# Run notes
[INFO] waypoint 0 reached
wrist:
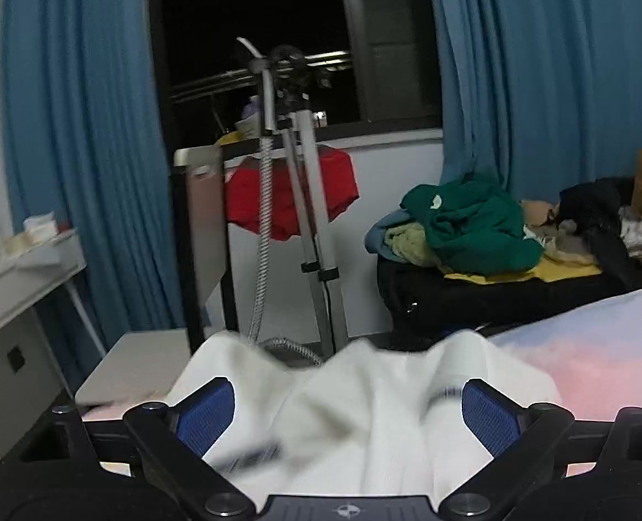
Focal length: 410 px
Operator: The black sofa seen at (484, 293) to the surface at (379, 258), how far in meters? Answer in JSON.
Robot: {"result_m": 0.46}
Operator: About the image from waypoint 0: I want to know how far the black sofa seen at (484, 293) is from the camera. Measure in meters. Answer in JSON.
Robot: {"result_m": 1.08}
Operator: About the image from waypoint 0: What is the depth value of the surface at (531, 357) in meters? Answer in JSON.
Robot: {"result_m": 0.45}
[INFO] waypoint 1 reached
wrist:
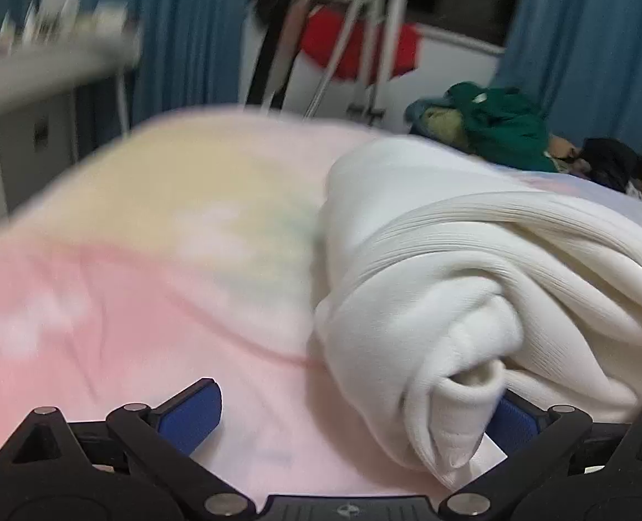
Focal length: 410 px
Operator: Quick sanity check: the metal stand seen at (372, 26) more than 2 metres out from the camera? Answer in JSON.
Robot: {"result": false}
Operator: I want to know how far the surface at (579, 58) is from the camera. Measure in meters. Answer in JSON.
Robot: {"result_m": 1.33}
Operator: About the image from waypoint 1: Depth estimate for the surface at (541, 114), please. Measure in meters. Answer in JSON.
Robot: {"result_m": 1.39}
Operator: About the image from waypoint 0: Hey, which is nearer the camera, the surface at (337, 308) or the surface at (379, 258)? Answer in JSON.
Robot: {"result": "surface at (337, 308)"}
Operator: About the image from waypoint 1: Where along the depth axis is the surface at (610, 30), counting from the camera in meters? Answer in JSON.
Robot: {"result_m": 1.22}
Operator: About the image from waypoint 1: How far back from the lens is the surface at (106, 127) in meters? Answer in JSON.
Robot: {"result_m": 1.78}
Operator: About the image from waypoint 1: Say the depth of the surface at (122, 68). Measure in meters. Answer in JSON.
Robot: {"result_m": 1.53}
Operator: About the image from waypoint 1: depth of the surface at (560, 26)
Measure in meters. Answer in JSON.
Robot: {"result_m": 1.28}
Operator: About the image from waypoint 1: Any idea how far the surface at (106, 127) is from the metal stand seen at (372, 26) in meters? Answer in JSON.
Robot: {"result_m": 1.39}
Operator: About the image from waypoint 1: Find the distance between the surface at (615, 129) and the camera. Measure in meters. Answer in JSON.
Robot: {"result_m": 1.45}
